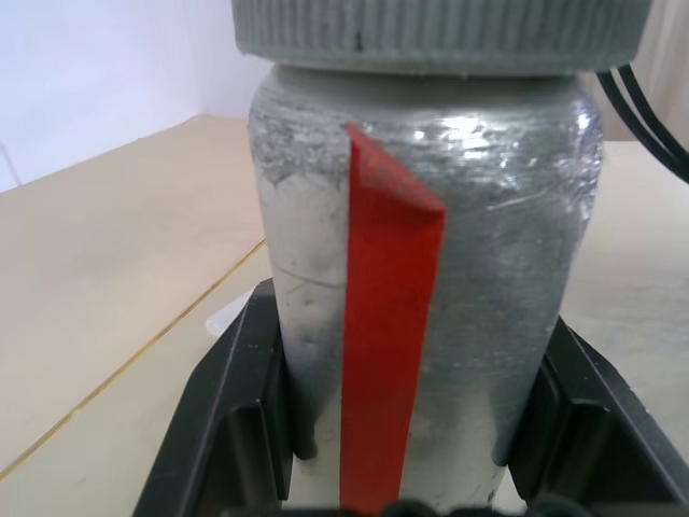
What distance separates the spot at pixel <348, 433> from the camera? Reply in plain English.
62 mm from the camera.

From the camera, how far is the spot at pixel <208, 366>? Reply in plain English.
63 mm.

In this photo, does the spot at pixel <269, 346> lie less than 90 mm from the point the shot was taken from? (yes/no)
Yes.

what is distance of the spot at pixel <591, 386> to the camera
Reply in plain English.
The spot at pixel <591, 386> sits about 61 mm away.

